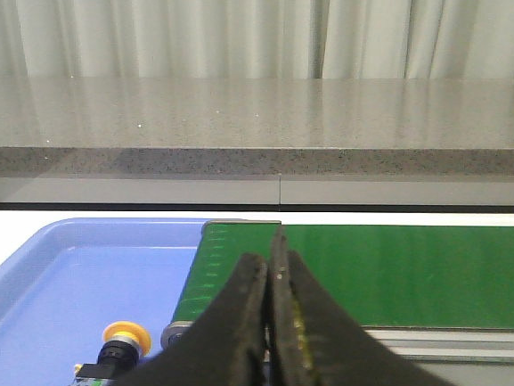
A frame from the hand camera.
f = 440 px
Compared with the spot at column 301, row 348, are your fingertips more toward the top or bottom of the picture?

Top

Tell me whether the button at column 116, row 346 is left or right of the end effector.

Left

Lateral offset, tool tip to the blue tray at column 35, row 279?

23.3cm left

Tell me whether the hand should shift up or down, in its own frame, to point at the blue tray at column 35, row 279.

Down

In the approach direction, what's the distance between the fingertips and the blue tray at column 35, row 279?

29.4cm

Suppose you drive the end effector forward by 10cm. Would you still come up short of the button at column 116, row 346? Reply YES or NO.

YES

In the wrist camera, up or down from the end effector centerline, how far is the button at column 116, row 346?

16.1cm down

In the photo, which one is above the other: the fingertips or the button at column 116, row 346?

The fingertips

